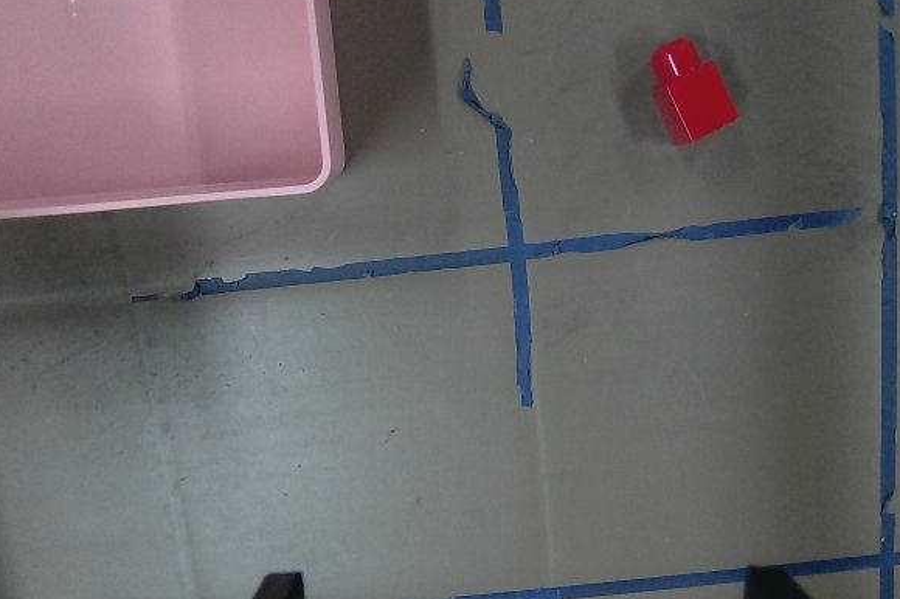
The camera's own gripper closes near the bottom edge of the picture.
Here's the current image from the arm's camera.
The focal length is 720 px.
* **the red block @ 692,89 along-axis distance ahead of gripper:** 0.27 meters
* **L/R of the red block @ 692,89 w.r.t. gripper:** Right
